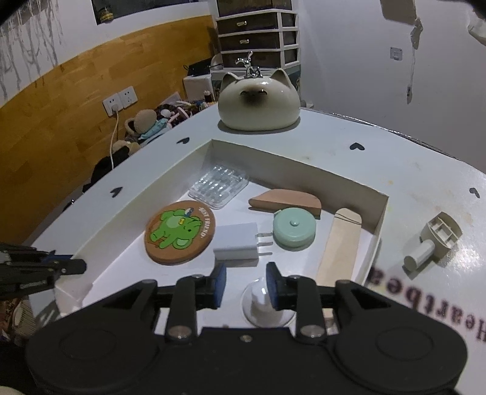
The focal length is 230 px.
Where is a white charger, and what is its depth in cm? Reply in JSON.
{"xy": [238, 246], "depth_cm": 22.1}
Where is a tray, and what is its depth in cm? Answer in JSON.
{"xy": [298, 166], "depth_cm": 26.5}
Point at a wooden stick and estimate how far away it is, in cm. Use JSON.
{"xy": [342, 246], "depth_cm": 21.4}
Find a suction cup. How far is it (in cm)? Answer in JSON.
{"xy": [263, 307], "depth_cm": 17.7}
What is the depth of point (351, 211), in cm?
24.1
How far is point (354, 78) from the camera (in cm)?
80.6
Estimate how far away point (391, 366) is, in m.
0.036
